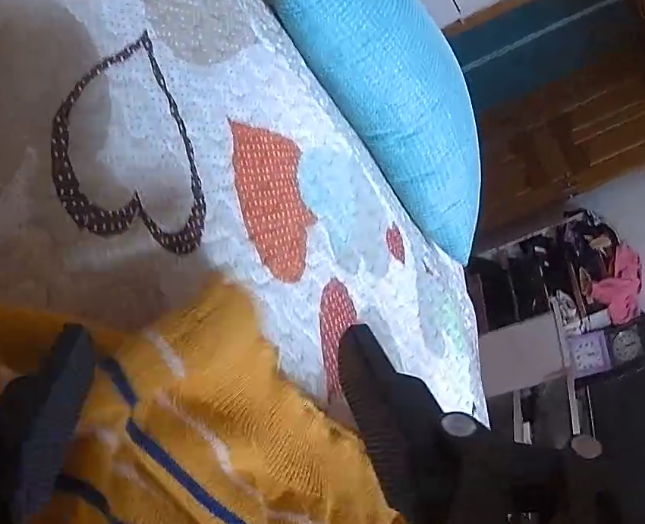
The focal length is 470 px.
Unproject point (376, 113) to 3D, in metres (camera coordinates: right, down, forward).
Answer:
(0.058, -0.145, 0.446)

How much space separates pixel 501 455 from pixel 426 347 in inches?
17.28

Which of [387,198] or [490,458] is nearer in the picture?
[490,458]

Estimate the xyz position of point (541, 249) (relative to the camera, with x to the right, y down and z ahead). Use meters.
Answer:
(1.162, -0.035, 2.258)

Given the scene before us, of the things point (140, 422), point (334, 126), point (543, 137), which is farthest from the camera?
point (543, 137)

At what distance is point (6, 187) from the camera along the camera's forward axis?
0.472 ft

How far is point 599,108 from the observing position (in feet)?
8.41

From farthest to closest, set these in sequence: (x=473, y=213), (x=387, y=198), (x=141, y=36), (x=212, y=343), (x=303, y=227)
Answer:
1. (x=473, y=213)
2. (x=387, y=198)
3. (x=303, y=227)
4. (x=141, y=36)
5. (x=212, y=343)

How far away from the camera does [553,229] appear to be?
7.469ft

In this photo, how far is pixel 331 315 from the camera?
1.119ft

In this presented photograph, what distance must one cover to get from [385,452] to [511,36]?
3295 mm

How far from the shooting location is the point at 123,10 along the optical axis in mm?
219

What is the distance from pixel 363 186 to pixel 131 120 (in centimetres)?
27.1

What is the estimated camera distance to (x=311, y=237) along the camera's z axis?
13.61 inches

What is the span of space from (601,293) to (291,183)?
82.60 inches

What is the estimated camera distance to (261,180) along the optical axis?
307mm

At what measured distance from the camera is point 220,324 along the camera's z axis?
0.569ft

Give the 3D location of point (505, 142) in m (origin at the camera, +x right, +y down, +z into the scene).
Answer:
(1.269, -0.753, 2.902)

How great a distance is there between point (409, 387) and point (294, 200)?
0.26 metres

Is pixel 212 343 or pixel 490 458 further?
pixel 212 343

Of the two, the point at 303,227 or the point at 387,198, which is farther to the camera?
the point at 387,198

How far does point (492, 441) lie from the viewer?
0.257ft

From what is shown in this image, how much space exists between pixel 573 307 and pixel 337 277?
6.630 ft
